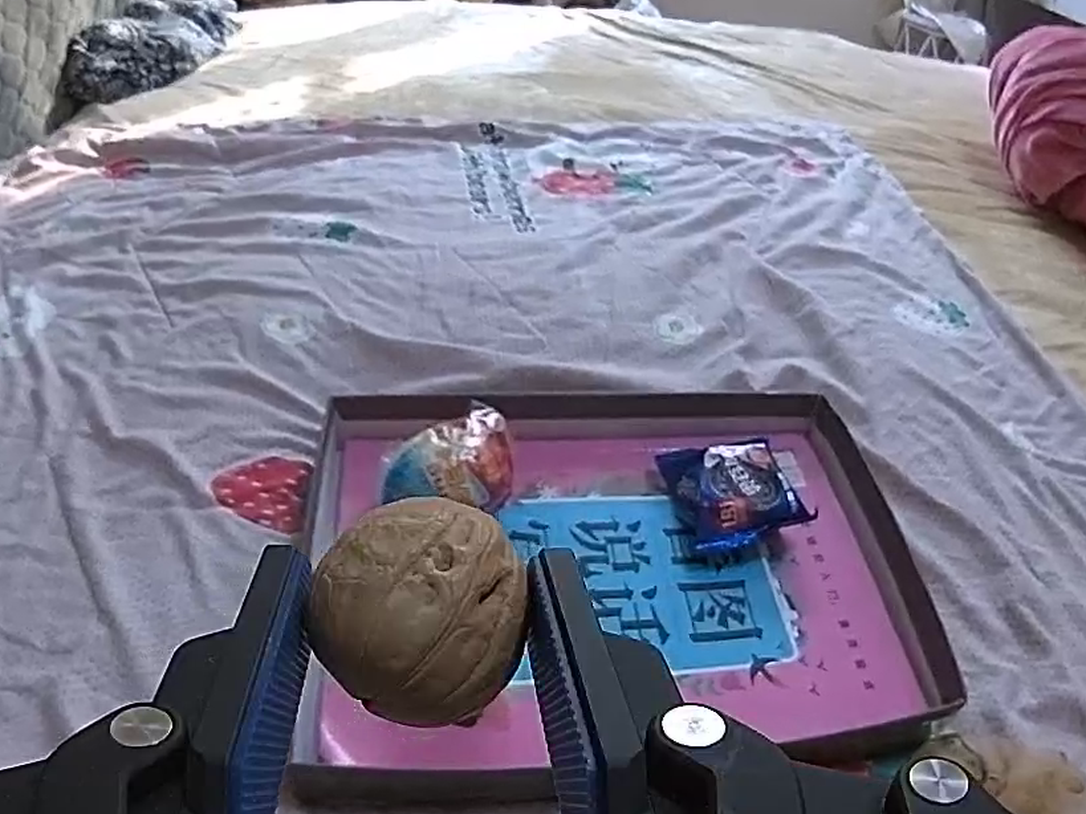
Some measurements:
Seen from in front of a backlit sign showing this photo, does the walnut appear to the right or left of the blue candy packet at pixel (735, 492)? Left
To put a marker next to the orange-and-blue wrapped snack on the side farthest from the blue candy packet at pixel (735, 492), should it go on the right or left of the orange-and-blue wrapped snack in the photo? Left
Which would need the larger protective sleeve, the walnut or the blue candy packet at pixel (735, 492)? The blue candy packet
